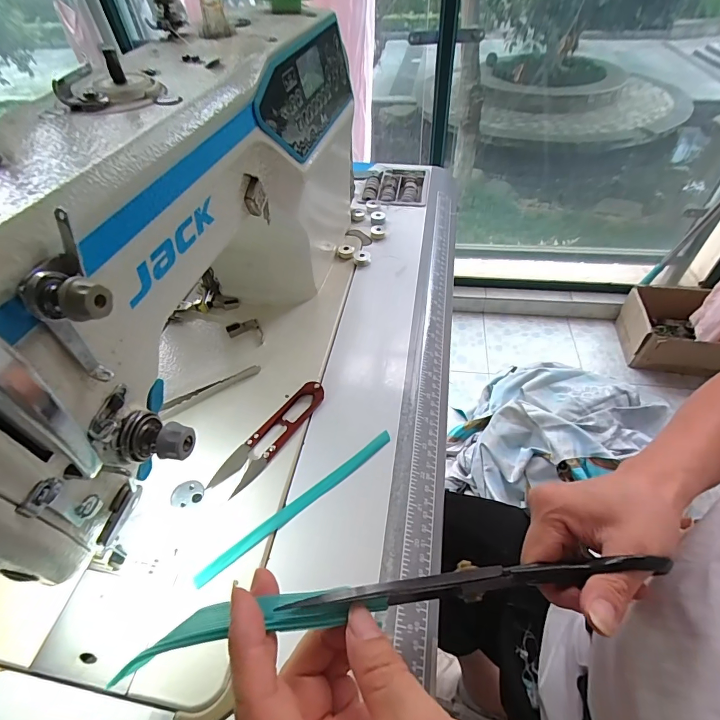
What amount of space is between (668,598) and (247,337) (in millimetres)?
392

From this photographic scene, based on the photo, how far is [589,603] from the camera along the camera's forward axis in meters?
0.224

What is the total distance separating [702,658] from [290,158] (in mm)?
411

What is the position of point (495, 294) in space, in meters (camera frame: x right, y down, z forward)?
(0.513, -0.248, 1.501)

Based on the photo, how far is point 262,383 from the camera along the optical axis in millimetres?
366

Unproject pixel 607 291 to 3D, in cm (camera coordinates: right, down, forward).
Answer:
(90.5, -25.2, 145.3)

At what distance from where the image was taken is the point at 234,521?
28.4cm

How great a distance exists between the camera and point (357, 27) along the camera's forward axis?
177.6cm

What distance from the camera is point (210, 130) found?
0.698ft

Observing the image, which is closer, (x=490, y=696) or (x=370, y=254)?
(x=370, y=254)

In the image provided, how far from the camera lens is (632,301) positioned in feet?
4.413

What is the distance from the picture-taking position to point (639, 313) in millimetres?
1298

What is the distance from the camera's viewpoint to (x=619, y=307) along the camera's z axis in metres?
1.448

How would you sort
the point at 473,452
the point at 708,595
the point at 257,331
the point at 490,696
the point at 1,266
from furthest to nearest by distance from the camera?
the point at 473,452, the point at 490,696, the point at 257,331, the point at 708,595, the point at 1,266

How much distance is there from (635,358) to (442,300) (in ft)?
3.795

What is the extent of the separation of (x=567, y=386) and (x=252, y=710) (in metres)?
1.160

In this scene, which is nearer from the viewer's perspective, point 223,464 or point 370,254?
point 223,464

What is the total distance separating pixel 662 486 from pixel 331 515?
0.231 m

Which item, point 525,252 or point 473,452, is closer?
point 473,452

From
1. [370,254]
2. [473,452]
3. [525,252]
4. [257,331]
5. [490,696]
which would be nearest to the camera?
[257,331]

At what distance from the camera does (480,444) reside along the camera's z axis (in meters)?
1.028

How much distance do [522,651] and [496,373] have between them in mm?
972

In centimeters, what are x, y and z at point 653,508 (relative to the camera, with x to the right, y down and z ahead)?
(19.2, 9.7, 25.9)
